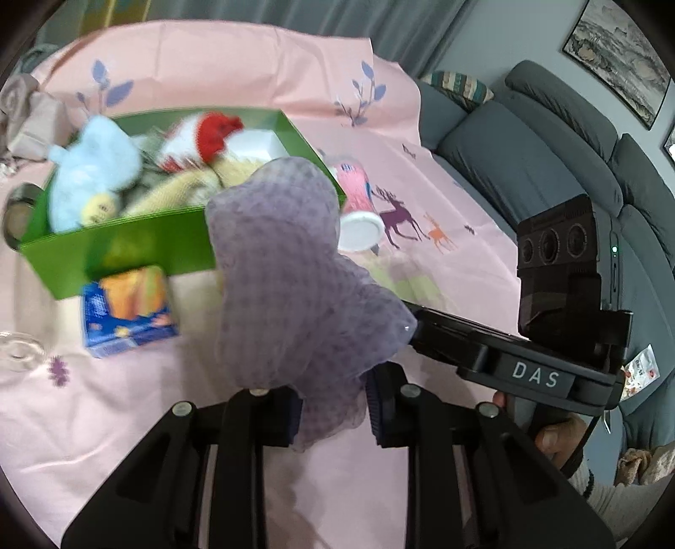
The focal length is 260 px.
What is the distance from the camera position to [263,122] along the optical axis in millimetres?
292

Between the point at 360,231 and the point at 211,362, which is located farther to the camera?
the point at 360,231

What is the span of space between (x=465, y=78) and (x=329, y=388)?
4.163 feet

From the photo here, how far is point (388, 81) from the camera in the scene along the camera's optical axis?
1.744 feet

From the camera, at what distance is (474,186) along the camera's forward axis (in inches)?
29.65

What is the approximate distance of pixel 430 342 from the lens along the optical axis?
0.10m

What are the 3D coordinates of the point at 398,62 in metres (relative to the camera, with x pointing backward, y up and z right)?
(-0.974, 1.104, 0.312)

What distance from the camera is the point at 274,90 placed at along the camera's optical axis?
0.42 meters

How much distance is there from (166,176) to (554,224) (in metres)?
0.27

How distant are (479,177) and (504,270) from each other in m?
0.48

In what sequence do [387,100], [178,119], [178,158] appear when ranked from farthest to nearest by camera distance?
[387,100], [178,119], [178,158]

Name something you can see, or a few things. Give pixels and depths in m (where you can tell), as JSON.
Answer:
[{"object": "grey sofa", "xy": [527, 152], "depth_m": 0.638}, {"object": "pink cloth", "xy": [126, 405]}, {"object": "green box", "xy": [139, 245], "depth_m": 0.136}, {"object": "blue tissue pack", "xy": [126, 308], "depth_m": 0.127}, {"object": "blue plush toy", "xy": [93, 168]}]

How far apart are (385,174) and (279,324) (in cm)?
40.5

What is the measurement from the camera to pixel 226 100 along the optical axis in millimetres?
382

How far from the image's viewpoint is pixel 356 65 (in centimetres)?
46.7

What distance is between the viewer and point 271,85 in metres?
0.41

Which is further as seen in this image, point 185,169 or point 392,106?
point 392,106

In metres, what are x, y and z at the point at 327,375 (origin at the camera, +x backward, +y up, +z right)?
(-0.102, -0.041, -0.005)
